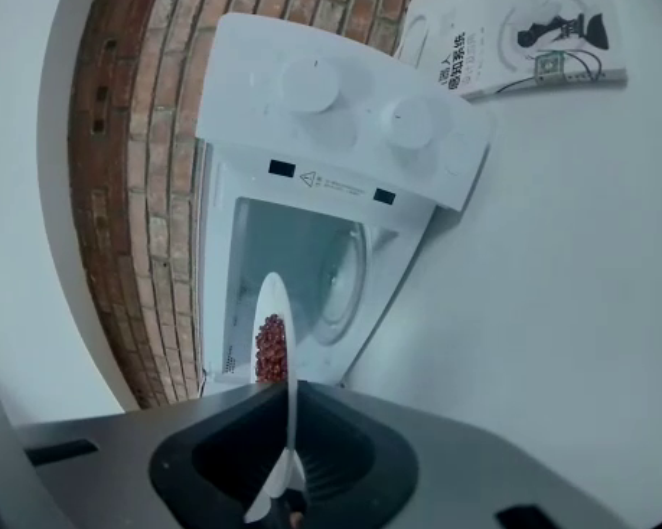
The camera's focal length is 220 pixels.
Q1. the depth at the spot at pixel (x=183, y=239), in metres? Just the number.
A1. 0.455

Q2. Can you estimate how far the spot at pixel (x=335, y=228) is from the spot at pixel (x=437, y=408), in metres? Just the number.
A2. 0.340

Q3. Is the spot at pixel (x=491, y=283) out past 0.3 m from the camera?
A3. nope

